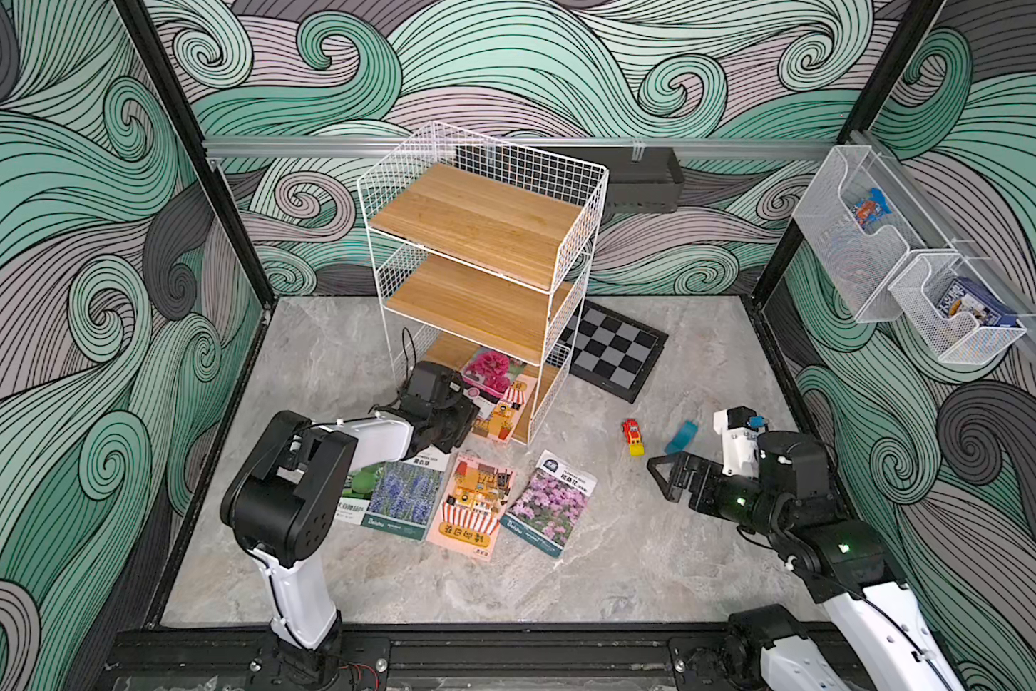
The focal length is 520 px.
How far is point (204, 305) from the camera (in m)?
1.023
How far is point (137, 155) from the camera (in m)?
0.834
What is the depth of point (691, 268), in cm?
123.1
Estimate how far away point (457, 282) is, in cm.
91.6
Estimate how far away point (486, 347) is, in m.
0.831
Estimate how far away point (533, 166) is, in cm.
79.0
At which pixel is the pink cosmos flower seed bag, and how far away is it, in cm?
(549, 507), 90.2 cm
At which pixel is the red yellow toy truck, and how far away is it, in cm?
(631, 428), 97.8 cm
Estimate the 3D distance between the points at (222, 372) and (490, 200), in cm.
69.5
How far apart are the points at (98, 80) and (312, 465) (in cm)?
67.7
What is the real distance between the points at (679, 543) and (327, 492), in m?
0.630
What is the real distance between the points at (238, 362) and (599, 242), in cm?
85.6
